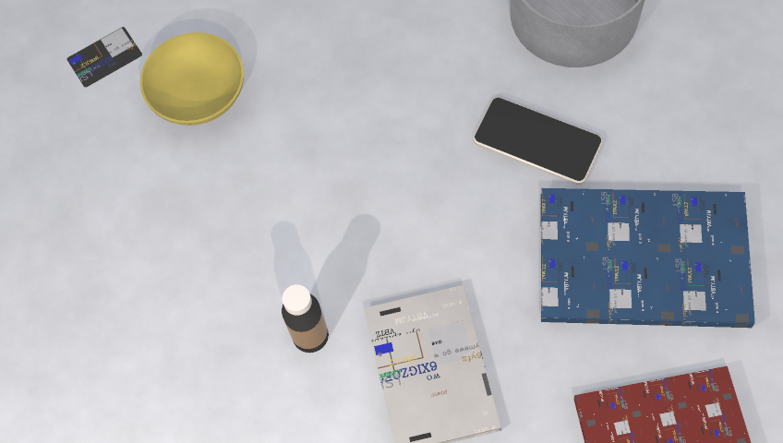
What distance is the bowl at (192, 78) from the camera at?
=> 5ft
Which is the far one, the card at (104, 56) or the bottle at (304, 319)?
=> the card
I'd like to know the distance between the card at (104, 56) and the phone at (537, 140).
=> 2ft
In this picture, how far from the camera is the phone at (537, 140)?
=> 5ft
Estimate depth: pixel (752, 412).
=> 4ft
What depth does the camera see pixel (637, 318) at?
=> 4ft
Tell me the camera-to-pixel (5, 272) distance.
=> 5ft
